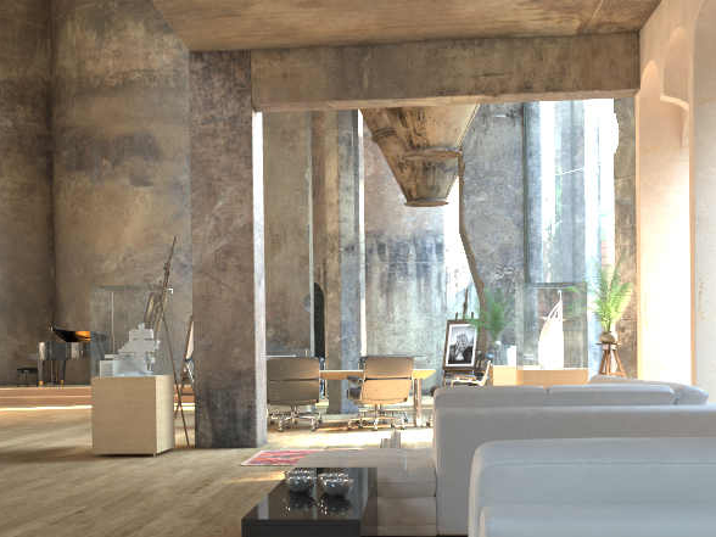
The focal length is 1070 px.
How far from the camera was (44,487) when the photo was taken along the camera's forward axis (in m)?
7.15

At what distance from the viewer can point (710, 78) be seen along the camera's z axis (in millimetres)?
8425

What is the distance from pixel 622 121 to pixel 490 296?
10.2 ft

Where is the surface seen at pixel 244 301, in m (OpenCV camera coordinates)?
(-1.11, 0.32, 10.37)

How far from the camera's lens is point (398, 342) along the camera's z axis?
77.6 feet

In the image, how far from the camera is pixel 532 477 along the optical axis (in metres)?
1.73

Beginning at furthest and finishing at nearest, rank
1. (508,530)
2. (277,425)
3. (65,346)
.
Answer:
(65,346), (277,425), (508,530)

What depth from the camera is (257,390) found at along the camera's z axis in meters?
10.4

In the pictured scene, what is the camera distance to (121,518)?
5.72 meters

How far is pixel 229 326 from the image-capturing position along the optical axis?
10354 mm

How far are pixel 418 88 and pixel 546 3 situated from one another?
151cm

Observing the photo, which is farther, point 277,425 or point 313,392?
point 277,425

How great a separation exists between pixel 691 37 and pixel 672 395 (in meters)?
4.40

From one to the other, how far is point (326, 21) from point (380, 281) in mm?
14234

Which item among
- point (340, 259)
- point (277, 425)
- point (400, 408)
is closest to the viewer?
point (277, 425)

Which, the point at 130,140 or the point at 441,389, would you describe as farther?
the point at 130,140

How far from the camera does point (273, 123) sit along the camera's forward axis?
57.7 ft

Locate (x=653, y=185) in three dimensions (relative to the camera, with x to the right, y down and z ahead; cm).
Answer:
(275, -76, 1031)

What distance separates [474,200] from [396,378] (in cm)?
510

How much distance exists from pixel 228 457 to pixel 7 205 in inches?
692

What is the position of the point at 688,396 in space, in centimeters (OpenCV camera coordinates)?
(151, 59, 496)

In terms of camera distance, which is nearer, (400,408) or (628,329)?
(628,329)

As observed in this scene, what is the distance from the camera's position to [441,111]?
1470 centimetres
